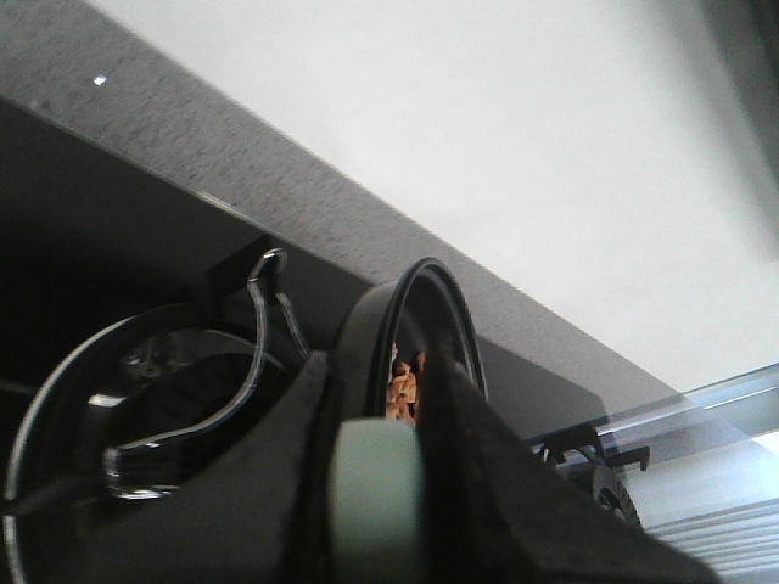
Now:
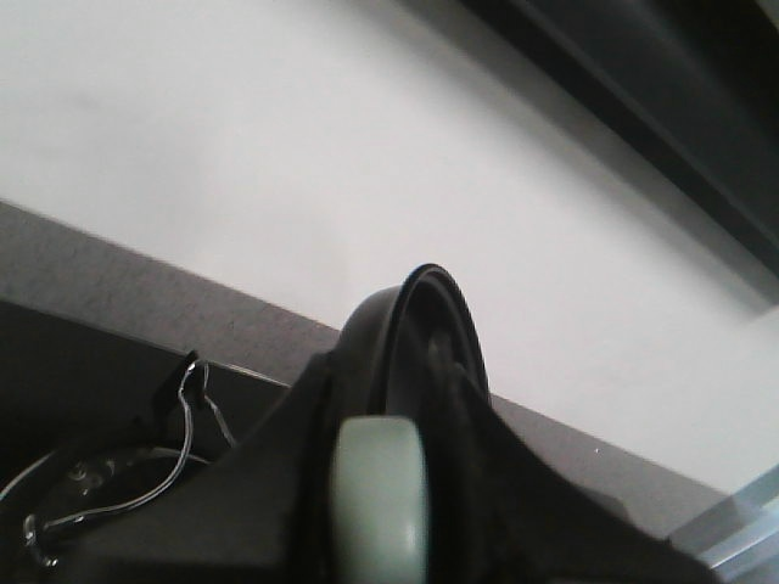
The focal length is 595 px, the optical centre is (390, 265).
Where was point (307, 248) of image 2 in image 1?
[377, 108]
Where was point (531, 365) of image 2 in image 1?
[557, 264]
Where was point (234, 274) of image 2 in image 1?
[287, 119]
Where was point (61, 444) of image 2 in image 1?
[113, 314]
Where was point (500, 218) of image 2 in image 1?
[597, 116]
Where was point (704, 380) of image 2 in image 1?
[708, 302]
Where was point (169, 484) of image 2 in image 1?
[245, 395]
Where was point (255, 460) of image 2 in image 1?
on the gripper
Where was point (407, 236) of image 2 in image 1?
[490, 116]
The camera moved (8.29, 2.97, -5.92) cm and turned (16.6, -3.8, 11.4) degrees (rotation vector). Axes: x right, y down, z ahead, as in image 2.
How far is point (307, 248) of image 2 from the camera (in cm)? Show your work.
Same point in image 1: (377, 108)
Lens distortion: small
Without the rotation = (377, 108) rotated by (-16.6, 3.8, -11.4) degrees = (403, 284)
Disparity in x = 403 - 307 = 96 px
Pixels from centre = 403 - 390 = 13 px
Depth = (focal length * move right - pixels from centre * move ahead) / disparity = (595 * 8.29 - 13 * (-5.92)) / 96 = (4932.55 - (-76.96)) / 96 = 5009.51 / 96 = 52.2 cm
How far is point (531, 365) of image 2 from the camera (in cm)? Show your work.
Same point in image 1: (557, 264)
Lens distortion: small
Without the rotation = (557, 264) rotated by (-16.6, 3.8, -11.4) degrees = (621, 402)
Disparity in x = 621 - 531 = 90 px
Pixels from centre = 621 - 390 = 231 px
Depth = (focal length * move right - pixels from centre * move ahead) / disparity = (595 * 8.29 - 231 * (-5.92)) / 90 = (4932.55 - (-1367.52)) / 90 = 6300.07 / 90 = 70.0 cm
